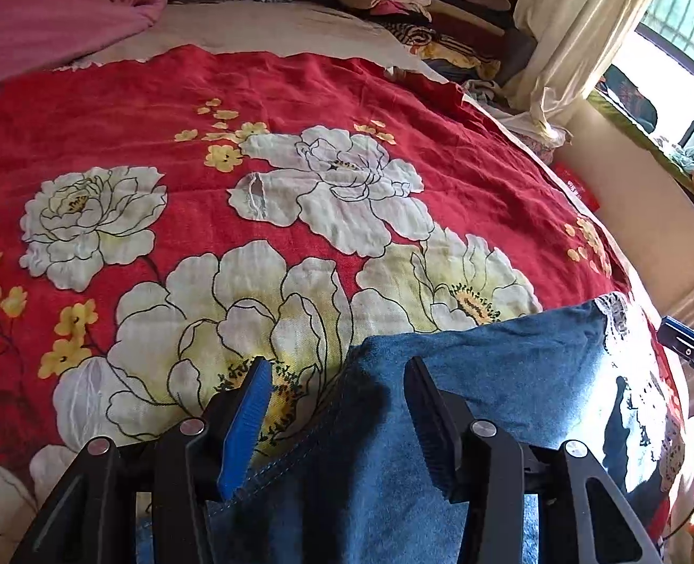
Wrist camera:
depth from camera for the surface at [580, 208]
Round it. Roughly 44 cm
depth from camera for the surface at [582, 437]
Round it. Roughly 16 cm
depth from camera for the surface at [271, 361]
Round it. Roughly 15 cm
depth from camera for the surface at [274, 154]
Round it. Roughly 24 cm
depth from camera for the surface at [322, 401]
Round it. Roughly 15 cm
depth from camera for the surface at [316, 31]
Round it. Roughly 72 cm
